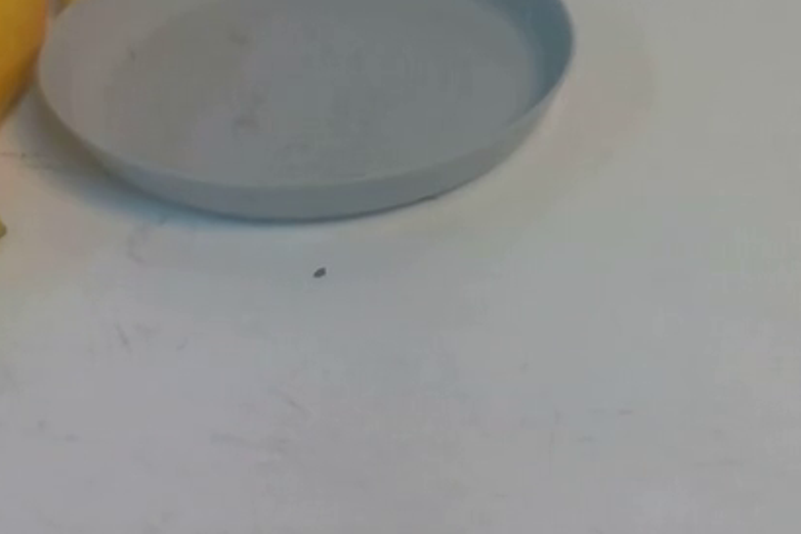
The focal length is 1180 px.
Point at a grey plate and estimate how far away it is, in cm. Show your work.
Pixel: (305, 71)
Endpoints: (40, 71), (563, 71)
Apparent span = 563 - 40 = 523 px
Physical span ≈ 19.0 cm
Depth = focal length × physical span / apparent span = 1180 × 19.0 / 523 = 42.9 cm
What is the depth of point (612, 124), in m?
0.440
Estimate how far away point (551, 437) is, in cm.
32.1
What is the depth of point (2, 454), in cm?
31.5
